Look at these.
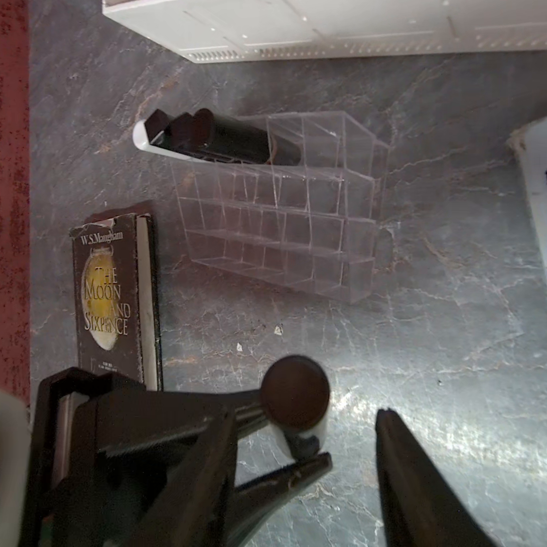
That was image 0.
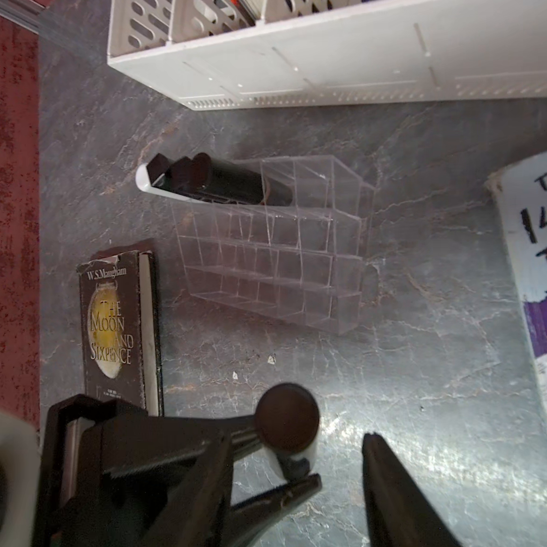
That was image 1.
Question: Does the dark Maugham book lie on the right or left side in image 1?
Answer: left

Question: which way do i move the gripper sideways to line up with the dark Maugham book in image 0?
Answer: left

